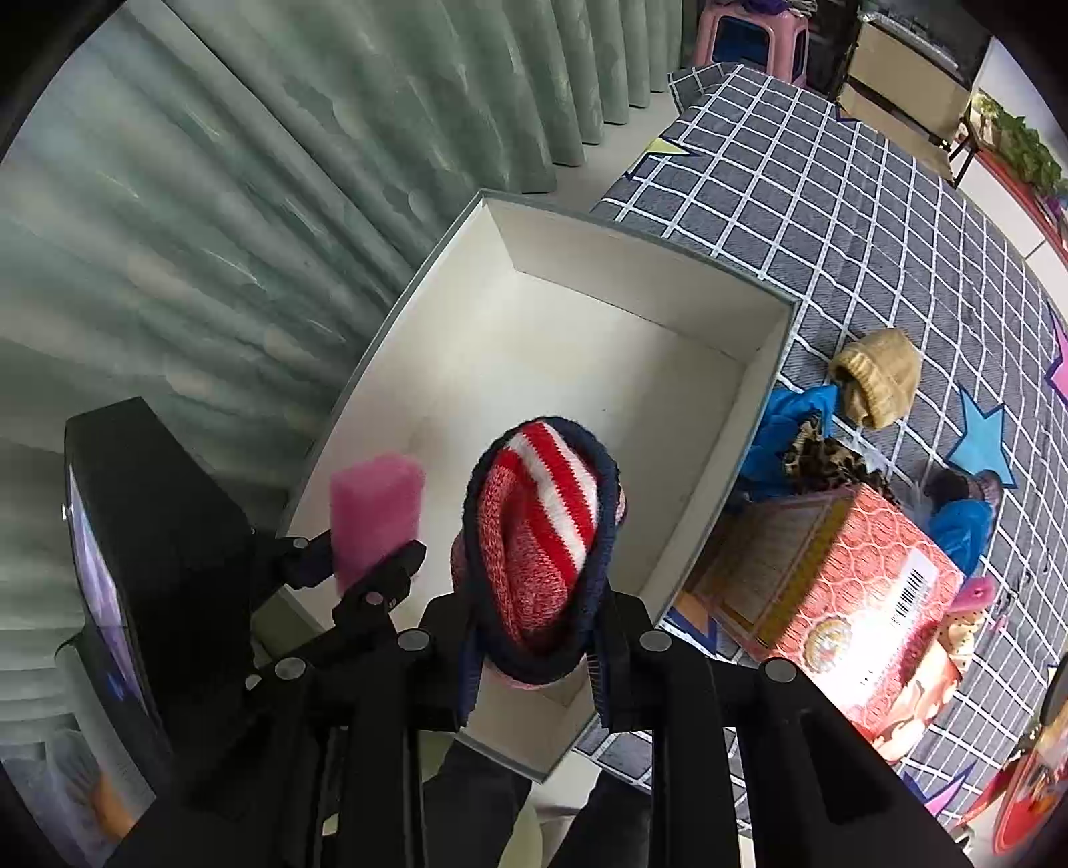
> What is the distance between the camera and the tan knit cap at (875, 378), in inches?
8.4 inches
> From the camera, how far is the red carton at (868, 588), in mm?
106 millimetres
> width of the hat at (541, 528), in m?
0.035 metres
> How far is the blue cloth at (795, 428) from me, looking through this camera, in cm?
21.1 centimetres
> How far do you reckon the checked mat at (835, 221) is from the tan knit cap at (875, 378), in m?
0.178 metres
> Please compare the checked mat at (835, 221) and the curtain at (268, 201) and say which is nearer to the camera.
The checked mat
